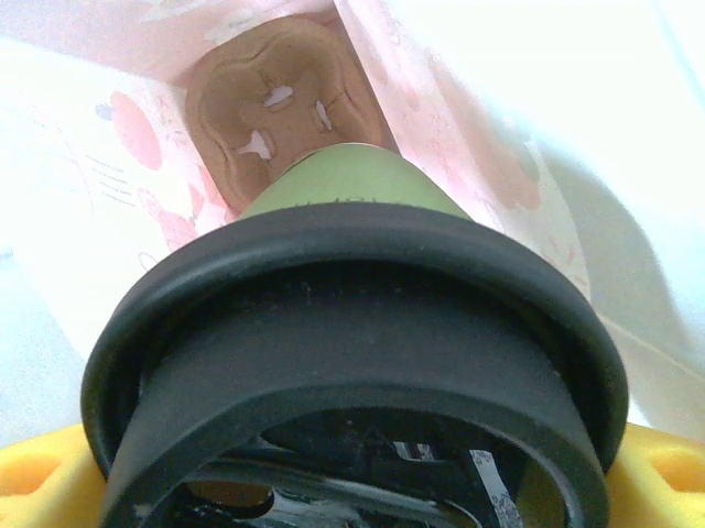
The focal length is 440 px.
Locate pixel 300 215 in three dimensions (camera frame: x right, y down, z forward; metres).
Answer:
(-0.007, -0.007, 0.057)

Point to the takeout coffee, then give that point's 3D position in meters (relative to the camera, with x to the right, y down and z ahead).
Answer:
(353, 330), at (0.000, 0.007, 0.052)

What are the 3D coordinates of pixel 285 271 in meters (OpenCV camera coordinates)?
(-0.009, 0.000, 0.061)

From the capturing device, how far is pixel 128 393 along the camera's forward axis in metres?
0.07

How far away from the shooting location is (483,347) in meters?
0.06

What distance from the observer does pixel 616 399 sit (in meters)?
0.07

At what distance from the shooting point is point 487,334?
0.186 ft

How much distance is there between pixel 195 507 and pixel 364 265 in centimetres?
5.3

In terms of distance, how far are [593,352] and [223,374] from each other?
0.166 feet

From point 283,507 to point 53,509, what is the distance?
0.03 meters

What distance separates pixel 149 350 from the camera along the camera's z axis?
0.07 metres

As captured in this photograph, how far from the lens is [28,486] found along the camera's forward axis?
6.9cm

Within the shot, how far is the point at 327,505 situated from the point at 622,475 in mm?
48

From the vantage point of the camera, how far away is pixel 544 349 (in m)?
0.07

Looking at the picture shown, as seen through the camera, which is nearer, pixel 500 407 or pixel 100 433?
pixel 500 407

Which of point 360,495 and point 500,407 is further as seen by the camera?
point 360,495

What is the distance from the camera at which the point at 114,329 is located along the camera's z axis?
5.9cm
